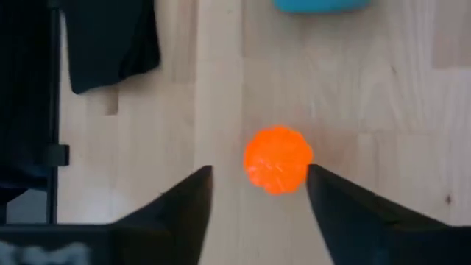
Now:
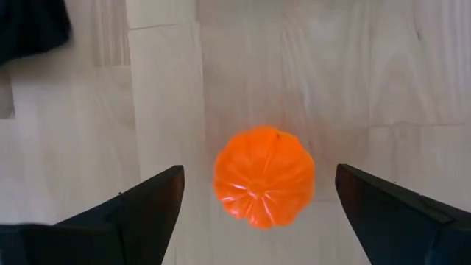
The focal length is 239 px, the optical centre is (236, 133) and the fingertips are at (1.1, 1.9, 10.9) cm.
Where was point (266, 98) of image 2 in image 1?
[285, 110]
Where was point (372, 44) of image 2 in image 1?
[360, 75]
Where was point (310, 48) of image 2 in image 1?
[318, 77]
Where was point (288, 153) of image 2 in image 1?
[295, 142]
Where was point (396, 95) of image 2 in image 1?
[377, 111]
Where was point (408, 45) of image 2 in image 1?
[385, 76]
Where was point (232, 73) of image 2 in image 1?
[263, 92]
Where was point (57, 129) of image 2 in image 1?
[143, 124]
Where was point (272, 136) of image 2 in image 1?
[285, 131]
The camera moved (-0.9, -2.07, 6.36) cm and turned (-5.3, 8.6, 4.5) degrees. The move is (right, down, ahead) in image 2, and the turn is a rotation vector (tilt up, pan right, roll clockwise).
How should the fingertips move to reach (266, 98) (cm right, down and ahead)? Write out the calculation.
Match in image 1: (285, 110)
Lens distortion: small
Without the rotation = (285, 110) rotated by (5.3, -8.6, -4.5) degrees = (246, 86)
Disparity in x = 246 - 266 = -20 px
Pixels from centre = 246 - 236 = 10 px
Depth = (focal length * move right - pixels from centre * move ahead) / disparity = (239 * (-0.9) - 10 * 6.36) / (-20) = (-215.1 - 63.6) / (-20) = -278.7 / (-20) = 13.9 cm
Right of the camera = (x - centre x) * depth / focal length = (266 - 236) * 13.9 / 239 = 1.7 cm
Down from the camera = (y - centre y) * depth / focal length = (98 - 133) * 13.9 / 239 = -2.0 cm
From the fingertips = (right, down, depth) - fingertips = (1.7, -2.0, 13.9) - (1.1, 1.9, 10.9) = (0.6, -3.9, 3.0) cm
Between the fingers? no
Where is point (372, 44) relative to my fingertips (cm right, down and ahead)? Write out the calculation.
Match in image 1: (360, 75)
Lens distortion: small
Without the rotation = (360, 75) rotated by (5.3, -8.6, -4.5) degrees = (315, 47)
Disparity in x = 315 - 372 = -57 px
Pixels from centre = 315 - 236 = 79 px
Depth = (focal length * move right - pixels from centre * move ahead) / disparity = (239 * (-0.9) - 79 * 6.36) / (-57) = (-215.1 - 502.44) / (-57) = -717.54 / (-57) = 12.6 cm
Right of the camera = (x - centre x) * depth / focal length = (372 - 236) * 12.6 / 239 = 7.2 cm
Down from the camera = (y - centre y) * depth / focal length = (44 - 133) * 12.6 / 239 = -4.7 cm
From the fingertips = (right, down, depth) - fingertips = (7.2, -4.7, 12.6) - (1.1, 1.9, 10.9) = (6.1, -6.6, 1.7) cm
Between the fingers? no
